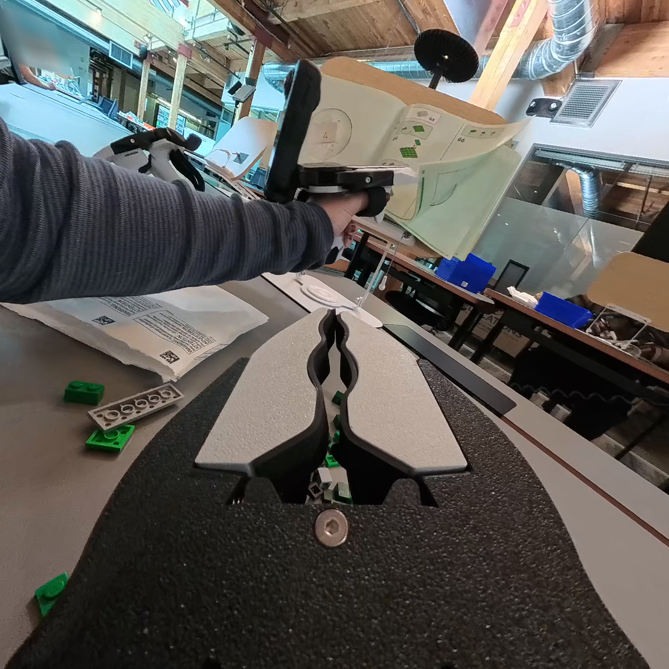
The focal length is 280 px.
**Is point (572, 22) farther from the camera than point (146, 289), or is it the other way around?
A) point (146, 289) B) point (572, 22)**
B)

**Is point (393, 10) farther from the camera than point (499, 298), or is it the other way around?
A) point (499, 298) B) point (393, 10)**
B)

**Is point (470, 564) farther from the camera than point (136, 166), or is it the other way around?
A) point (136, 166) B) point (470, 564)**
A)

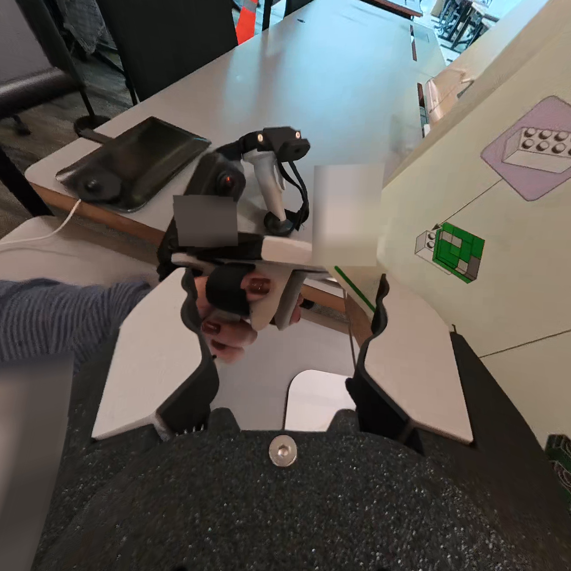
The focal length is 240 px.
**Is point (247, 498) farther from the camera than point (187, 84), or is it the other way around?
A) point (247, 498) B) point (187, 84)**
B)

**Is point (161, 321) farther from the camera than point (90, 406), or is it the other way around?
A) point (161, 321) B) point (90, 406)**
A)

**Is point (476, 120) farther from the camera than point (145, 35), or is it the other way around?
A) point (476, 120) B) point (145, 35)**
B)

